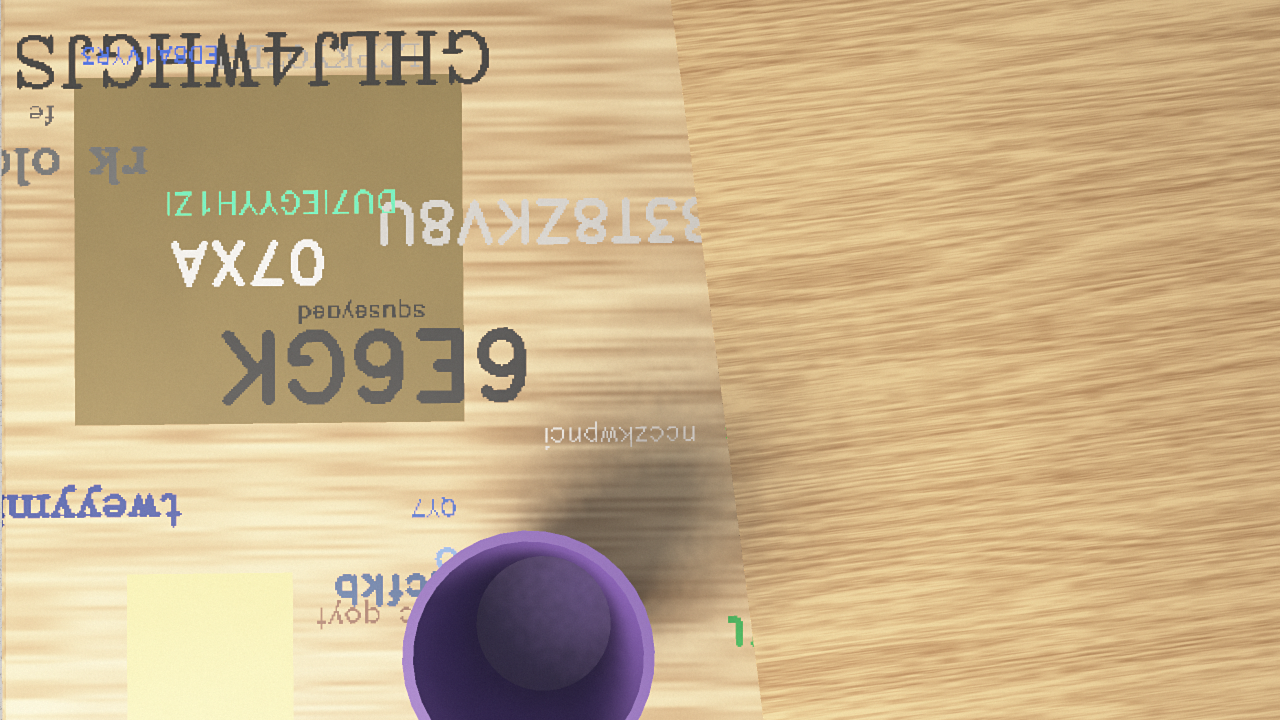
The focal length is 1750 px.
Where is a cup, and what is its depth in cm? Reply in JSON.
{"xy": [528, 635], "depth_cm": 55.2}
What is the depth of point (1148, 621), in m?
0.56
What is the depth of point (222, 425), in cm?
55.8
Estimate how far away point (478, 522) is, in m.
0.56
